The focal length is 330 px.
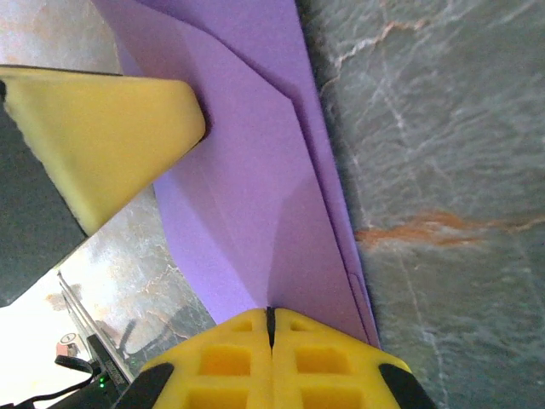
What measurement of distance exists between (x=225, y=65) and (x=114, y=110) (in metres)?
0.026

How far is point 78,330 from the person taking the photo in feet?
1.686

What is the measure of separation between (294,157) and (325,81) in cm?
1.6

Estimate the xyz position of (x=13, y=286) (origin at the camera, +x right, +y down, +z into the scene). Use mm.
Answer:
(-63, 20, 78)

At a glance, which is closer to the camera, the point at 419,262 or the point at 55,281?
the point at 419,262

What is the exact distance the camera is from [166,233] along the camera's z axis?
136mm

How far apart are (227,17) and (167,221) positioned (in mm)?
84

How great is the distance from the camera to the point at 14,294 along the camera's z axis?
0.080m

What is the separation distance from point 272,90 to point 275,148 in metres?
0.012

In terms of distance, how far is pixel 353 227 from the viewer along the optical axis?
0.066 metres

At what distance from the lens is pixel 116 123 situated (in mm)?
72

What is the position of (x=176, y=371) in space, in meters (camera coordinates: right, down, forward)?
(-0.018, 0.032, 0.062)

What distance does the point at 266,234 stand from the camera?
8.3 centimetres

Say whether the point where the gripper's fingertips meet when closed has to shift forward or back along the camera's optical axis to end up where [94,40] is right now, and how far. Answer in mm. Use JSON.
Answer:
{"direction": "forward", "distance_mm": 48}

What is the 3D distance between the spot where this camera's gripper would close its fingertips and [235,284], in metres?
0.019

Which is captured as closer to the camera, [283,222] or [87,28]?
[283,222]

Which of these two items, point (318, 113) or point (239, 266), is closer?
point (318, 113)

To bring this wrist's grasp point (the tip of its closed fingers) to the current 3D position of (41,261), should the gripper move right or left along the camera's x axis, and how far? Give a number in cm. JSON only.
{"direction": "left", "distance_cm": 5.4}

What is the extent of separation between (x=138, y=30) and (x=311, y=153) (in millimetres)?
78

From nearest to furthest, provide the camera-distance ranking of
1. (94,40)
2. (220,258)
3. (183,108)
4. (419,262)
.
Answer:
(419,262) → (183,108) → (220,258) → (94,40)

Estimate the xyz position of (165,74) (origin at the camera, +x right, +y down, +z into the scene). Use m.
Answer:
(-0.033, -0.038, 0.100)

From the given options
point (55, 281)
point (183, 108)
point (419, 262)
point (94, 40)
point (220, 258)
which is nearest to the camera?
point (419, 262)

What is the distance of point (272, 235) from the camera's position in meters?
0.081

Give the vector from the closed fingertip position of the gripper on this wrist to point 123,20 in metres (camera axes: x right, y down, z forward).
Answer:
(-0.052, -0.096, 0.017)

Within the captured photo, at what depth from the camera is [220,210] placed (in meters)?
0.097

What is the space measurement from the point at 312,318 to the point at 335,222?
28 millimetres

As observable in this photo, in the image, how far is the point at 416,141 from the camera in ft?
0.170
